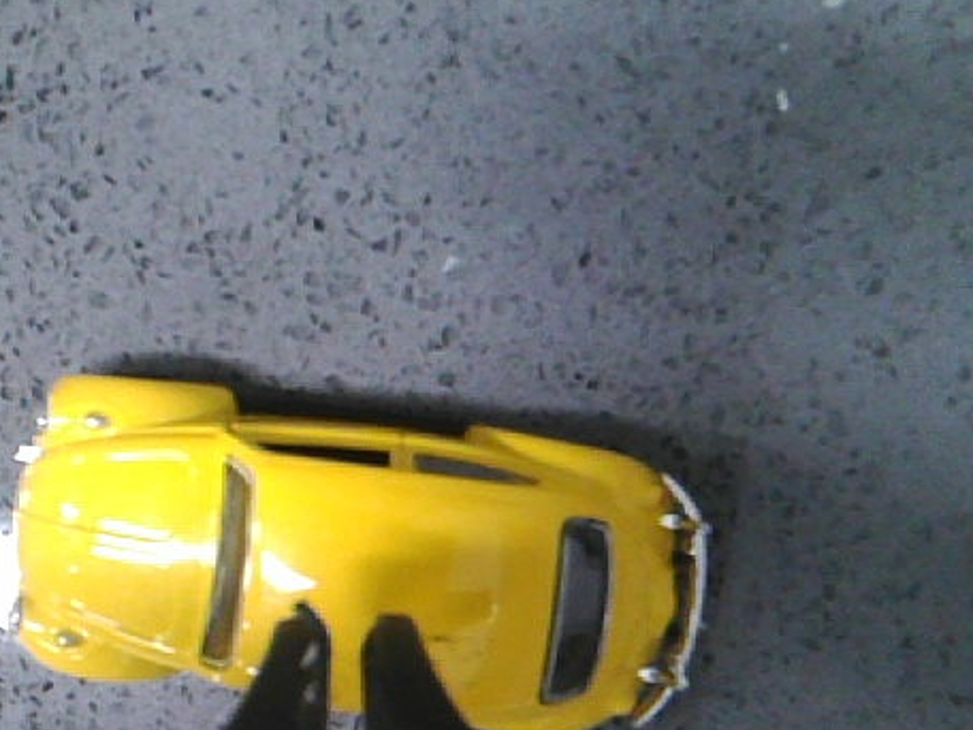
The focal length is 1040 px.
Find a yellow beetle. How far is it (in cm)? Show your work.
Position in the image: (178, 517)
Edges: (16, 512), (701, 606)
Apparent size = sqrt((701 - 16)**2 + (606 - 512)**2) = 691 px
Real size ~ 10.6 cm
Depth = focal length * real size / apparent size = 1040 * 10.6 / 691 = 16.0 cm
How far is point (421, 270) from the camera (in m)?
0.177
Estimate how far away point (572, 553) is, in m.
0.146
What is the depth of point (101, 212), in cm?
17.7
